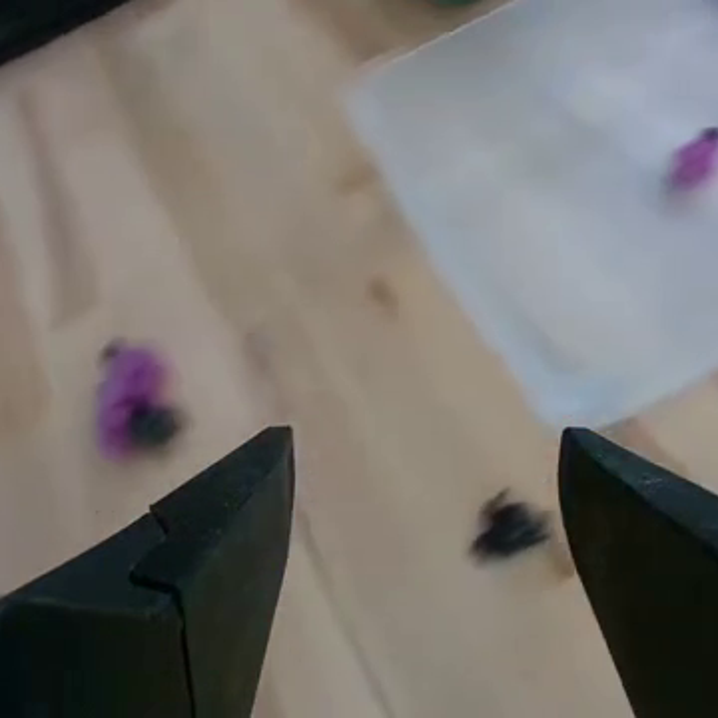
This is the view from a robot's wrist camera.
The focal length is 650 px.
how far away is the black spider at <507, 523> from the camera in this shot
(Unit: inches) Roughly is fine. It's roughly 10 inches from the lens.
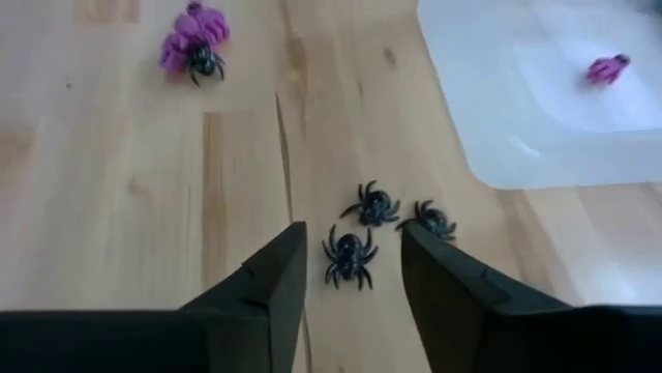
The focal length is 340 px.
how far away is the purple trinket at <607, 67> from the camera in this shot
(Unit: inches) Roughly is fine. It's roughly 10 inches from the lens.
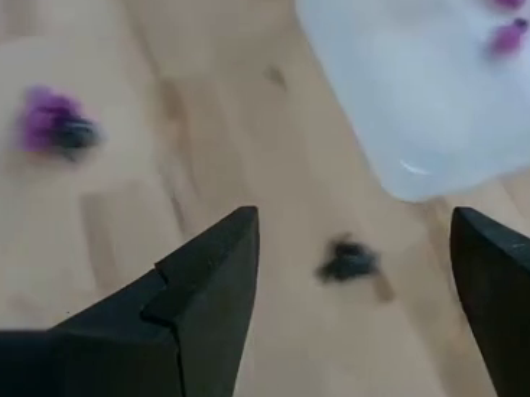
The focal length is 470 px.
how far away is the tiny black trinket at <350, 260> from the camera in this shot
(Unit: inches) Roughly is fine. It's roughly 9 inches from the lens.
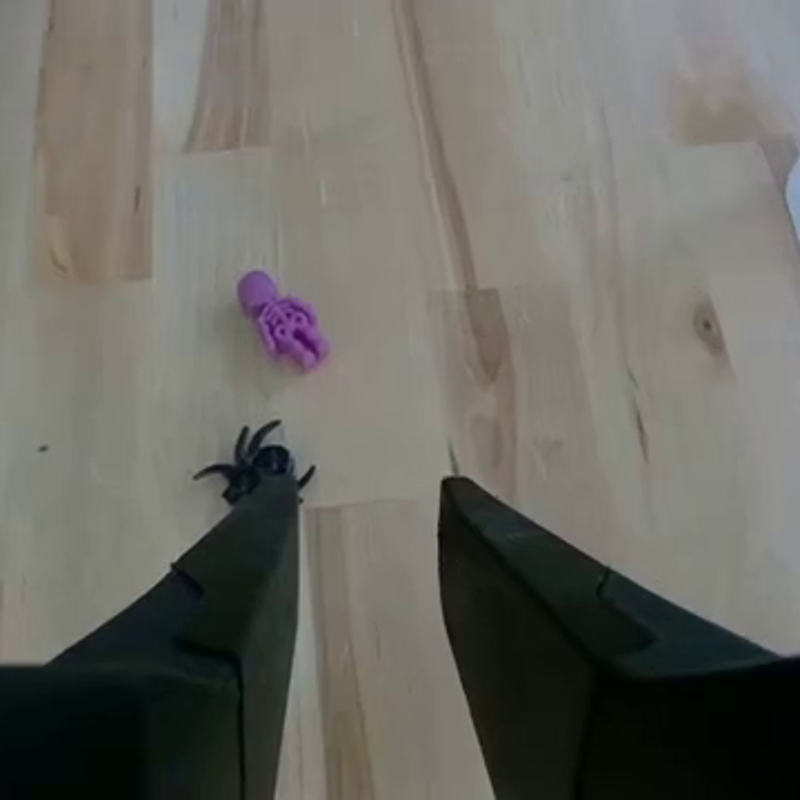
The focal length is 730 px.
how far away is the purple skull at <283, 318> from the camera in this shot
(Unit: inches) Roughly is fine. It's roughly 9 inches from the lens.
